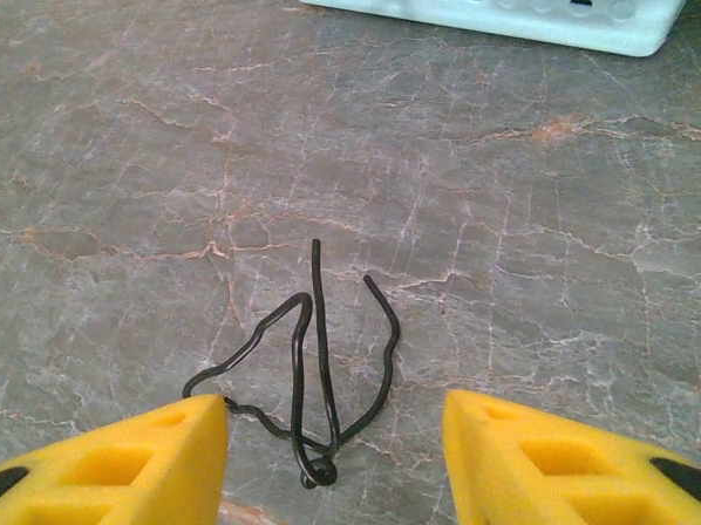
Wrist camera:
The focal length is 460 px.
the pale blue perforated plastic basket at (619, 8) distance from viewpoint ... 16.8 centimeters
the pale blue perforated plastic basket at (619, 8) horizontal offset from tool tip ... Right: 10.7 centimeters
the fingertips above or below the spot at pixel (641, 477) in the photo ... Above
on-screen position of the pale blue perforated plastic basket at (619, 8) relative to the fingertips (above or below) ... Above
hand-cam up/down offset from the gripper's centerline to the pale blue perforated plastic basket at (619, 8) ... Up: 7.6 centimeters
